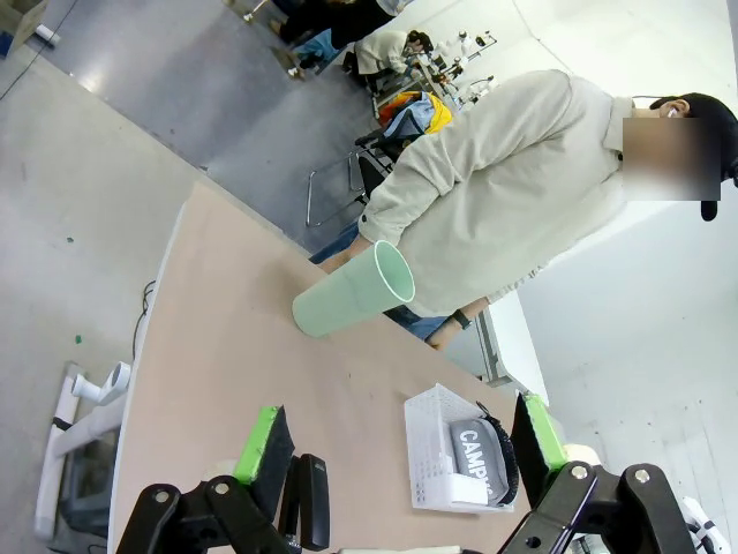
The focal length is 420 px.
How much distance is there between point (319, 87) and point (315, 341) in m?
3.439

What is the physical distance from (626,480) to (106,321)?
4.713ft

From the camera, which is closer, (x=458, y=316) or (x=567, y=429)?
(x=458, y=316)

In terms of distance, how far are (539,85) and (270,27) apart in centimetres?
337.6

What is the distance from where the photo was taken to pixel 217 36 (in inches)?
95.31

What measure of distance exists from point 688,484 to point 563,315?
6.356ft

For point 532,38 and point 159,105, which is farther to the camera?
point 532,38

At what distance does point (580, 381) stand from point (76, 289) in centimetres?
365.8

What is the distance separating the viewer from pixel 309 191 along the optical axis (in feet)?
8.434

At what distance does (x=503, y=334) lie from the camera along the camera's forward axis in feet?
4.987

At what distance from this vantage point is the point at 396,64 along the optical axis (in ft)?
12.917

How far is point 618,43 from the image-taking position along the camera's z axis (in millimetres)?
3736

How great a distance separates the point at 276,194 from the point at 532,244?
5.736 ft

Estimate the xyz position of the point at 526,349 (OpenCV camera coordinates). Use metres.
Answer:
(0.687, 0.288, 1.741)

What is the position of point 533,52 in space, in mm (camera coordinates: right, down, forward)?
(2160, -3064, 4667)

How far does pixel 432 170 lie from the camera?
0.753 metres

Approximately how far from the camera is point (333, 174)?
9.603 feet

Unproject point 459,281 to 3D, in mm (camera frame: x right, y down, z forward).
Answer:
(193, -6, 893)

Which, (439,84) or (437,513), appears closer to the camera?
(437,513)

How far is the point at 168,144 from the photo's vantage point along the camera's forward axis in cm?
172.3

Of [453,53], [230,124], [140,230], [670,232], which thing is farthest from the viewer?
[453,53]

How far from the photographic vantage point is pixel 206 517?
8.4 centimetres

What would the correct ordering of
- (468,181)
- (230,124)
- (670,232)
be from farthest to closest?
(670,232), (230,124), (468,181)
